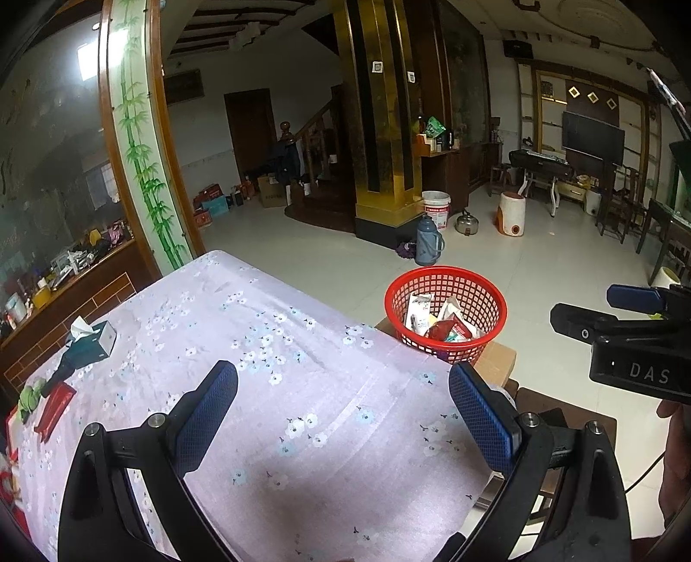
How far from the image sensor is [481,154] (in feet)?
11.571

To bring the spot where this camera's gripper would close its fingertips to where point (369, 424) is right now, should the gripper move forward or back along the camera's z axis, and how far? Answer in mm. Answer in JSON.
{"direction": "forward", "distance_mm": 156}

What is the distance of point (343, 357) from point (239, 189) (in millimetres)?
4653

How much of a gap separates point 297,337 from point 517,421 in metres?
0.389

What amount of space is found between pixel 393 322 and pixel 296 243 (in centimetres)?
231.2

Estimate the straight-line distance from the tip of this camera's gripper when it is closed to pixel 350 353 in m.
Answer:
0.257

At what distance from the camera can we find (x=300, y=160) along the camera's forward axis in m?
3.222

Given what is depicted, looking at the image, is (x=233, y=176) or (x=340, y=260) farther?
(x=233, y=176)

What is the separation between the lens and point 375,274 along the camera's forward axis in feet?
6.372

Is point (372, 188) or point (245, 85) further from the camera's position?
point (245, 85)

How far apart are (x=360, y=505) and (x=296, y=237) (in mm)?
2647

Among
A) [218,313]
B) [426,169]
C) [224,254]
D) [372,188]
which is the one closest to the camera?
[218,313]

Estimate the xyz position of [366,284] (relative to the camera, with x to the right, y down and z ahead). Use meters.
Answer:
(0.156, -0.023, 1.853)

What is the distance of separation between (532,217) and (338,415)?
11.286 feet

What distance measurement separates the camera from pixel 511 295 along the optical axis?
1.546 metres

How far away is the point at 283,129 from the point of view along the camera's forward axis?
277.7 cm

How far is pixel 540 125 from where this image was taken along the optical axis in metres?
3.085

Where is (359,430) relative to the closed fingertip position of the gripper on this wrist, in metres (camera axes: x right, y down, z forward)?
(0.018, 0.134, 0.153)

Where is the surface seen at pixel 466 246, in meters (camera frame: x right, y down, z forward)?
(1.077, -0.368, 2.156)

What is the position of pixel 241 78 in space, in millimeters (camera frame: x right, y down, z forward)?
(-1903, -3885, 3522)

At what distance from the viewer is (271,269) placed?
7.286 feet

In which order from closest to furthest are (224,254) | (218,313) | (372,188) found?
1. (218,313)
2. (224,254)
3. (372,188)

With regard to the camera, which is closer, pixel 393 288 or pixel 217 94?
pixel 393 288

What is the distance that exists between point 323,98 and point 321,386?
19.995 feet

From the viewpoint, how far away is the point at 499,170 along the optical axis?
10.480 ft

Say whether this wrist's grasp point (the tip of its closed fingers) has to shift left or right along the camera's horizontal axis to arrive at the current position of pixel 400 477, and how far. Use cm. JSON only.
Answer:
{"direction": "right", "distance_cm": 5.9}

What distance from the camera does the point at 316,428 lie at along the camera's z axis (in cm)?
29.1
